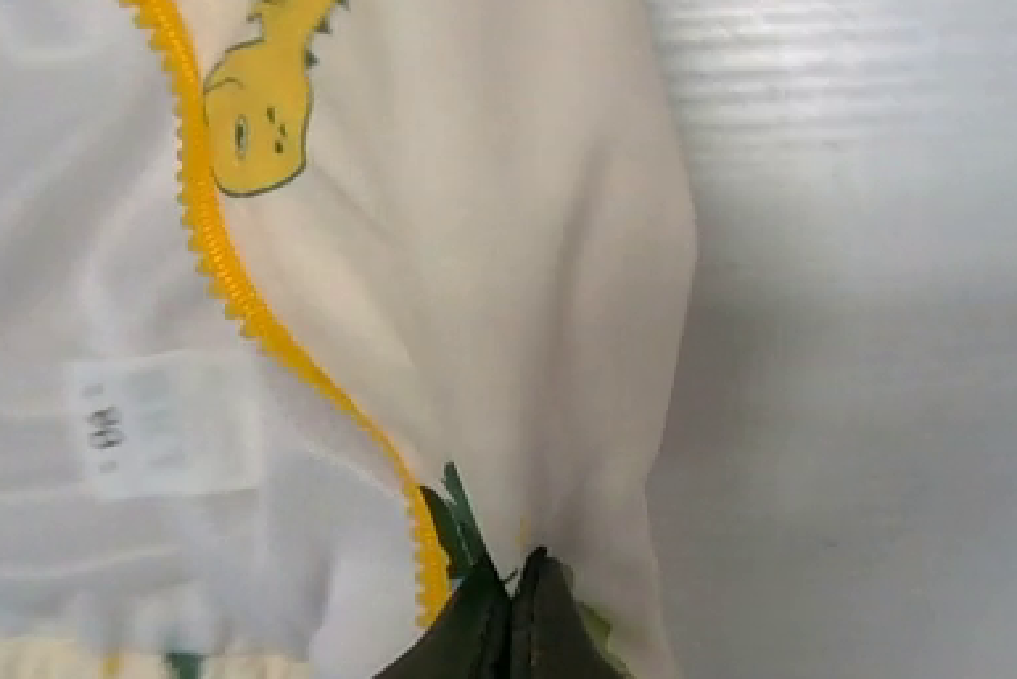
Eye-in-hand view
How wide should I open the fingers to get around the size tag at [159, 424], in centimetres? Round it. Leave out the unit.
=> 3
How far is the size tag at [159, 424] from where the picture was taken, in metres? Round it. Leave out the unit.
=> 0.20
